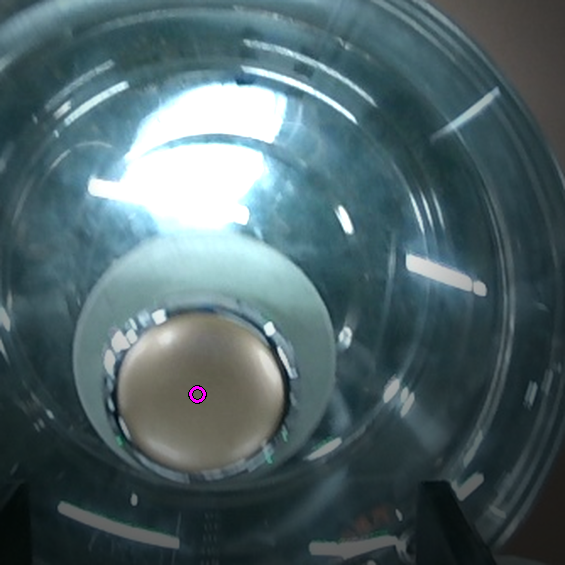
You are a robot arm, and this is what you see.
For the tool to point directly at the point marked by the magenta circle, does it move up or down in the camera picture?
up

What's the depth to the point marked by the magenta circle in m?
0.15 metres

